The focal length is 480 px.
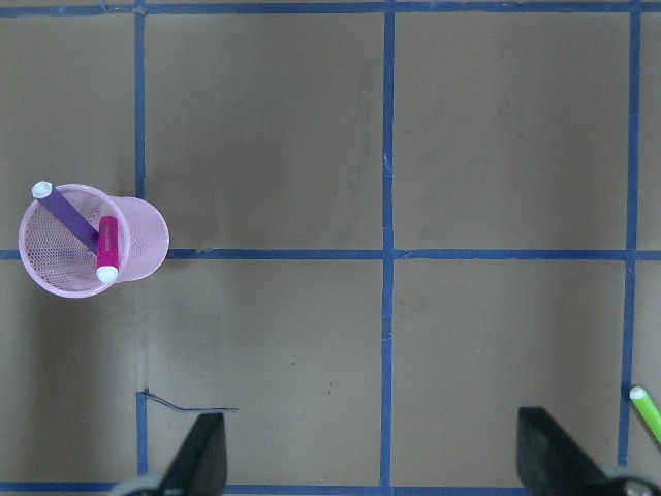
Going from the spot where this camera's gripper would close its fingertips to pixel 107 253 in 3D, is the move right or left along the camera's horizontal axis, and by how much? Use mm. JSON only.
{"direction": "left", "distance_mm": 189}

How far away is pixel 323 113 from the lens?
1.544 feet

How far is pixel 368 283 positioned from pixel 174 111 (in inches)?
10.08

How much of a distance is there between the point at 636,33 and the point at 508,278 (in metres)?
0.268

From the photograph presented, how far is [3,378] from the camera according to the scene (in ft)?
1.597

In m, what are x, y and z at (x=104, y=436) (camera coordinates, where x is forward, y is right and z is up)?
(0.488, -0.232, -0.192)

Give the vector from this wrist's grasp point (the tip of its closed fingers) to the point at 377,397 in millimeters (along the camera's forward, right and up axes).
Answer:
(322, 33, -92)

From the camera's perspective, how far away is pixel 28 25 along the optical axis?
0.470m

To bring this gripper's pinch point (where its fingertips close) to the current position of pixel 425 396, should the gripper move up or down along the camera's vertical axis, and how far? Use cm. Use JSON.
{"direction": "down", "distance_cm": 9.1}

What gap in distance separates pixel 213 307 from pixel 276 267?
75 mm

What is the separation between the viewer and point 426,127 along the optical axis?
47.0 centimetres

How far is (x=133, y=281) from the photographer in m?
0.480

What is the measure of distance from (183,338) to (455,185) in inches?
12.24

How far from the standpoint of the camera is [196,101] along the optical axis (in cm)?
47.2

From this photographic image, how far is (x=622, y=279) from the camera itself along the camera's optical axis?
47.4 centimetres

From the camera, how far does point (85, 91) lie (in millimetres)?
473

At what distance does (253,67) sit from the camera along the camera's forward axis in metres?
0.469

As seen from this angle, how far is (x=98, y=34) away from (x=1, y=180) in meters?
0.174

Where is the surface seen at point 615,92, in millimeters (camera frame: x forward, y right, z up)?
(466, 275, 152)

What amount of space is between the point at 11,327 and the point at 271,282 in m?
0.268

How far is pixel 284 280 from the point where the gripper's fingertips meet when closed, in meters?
0.325

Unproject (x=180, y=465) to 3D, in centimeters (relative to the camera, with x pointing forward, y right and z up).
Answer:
(11.5, -3.7, -5.2)
